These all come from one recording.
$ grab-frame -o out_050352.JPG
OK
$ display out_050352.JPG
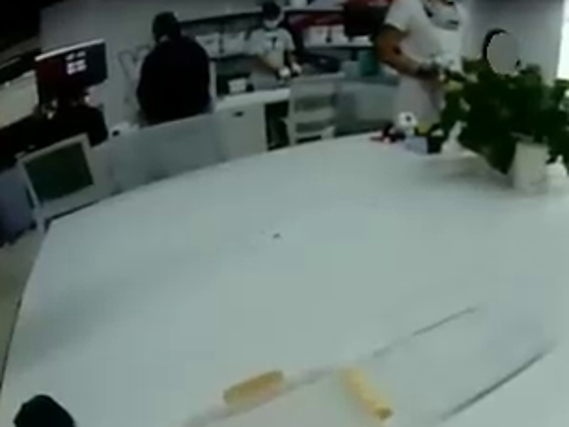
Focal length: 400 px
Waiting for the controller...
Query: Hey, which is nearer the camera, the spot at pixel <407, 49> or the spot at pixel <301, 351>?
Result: the spot at pixel <301, 351>
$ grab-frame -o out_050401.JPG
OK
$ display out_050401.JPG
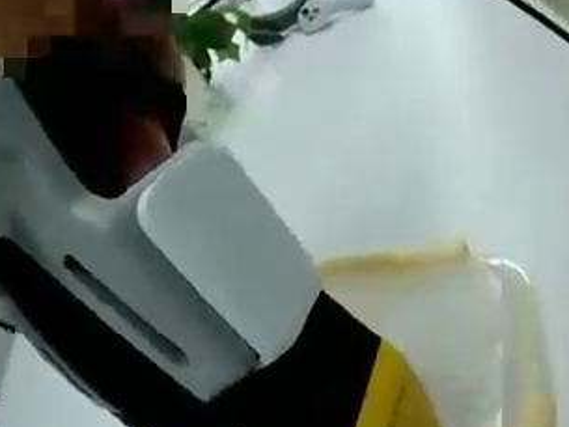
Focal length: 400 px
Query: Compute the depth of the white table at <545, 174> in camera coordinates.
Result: 21.3 cm
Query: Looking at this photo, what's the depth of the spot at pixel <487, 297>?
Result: 18.5 cm
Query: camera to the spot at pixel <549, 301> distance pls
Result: 16.3 cm
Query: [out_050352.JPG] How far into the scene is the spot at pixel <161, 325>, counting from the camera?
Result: 50.1 cm
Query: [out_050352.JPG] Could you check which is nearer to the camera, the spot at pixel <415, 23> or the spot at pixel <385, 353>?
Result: the spot at pixel <385, 353>
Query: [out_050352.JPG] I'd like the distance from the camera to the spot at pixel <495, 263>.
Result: 51.5 cm
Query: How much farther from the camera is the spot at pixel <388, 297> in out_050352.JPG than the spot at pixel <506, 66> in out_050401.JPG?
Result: 16.6 cm
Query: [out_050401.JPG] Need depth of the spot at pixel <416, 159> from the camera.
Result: 28.8 cm
